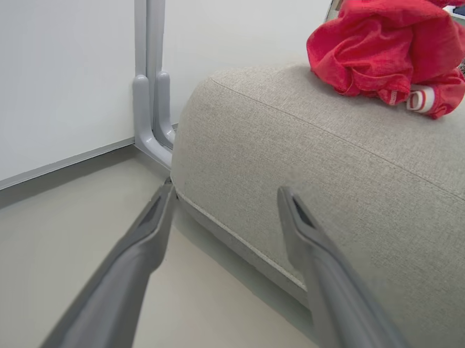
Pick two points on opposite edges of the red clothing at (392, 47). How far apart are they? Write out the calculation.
Real size: about 17.8 cm
Opposite edges: (311, 34), (463, 60)
Size in pixels = sqrt((463 - 311)^2 + (60 - 34)^2) = 154 px
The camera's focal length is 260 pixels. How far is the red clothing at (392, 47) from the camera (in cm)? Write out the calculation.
Distance = focal length * real size / size in pixels = 260 * 17.8 / 154 = 30.1 cm
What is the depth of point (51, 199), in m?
0.555
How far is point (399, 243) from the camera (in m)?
0.271
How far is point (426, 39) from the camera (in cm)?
28.1
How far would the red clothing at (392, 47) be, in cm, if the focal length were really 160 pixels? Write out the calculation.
Distance = focal length * real size / size in pixels = 160 * 17.8 / 154 = 18.5 cm
